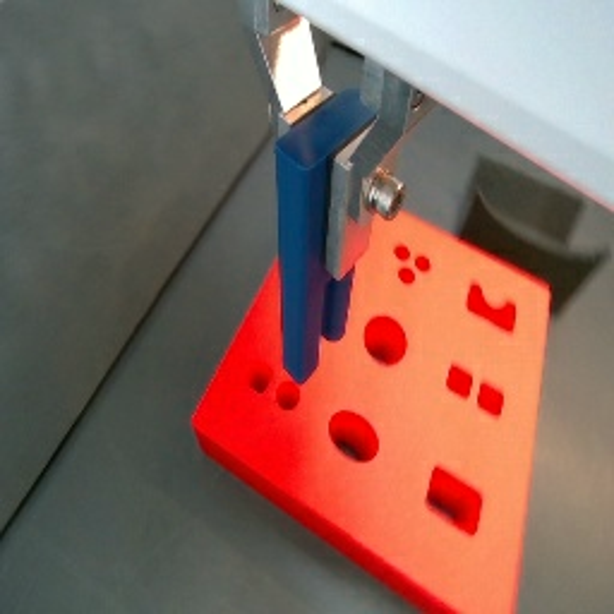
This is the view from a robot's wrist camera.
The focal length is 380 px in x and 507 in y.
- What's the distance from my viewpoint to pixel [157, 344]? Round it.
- 35 cm
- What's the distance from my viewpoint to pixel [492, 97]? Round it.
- 6 cm
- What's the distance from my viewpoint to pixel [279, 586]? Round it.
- 27 cm
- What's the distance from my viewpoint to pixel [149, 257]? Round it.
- 36 cm
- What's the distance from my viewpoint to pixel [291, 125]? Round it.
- 12 cm
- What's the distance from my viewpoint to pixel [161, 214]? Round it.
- 37 cm
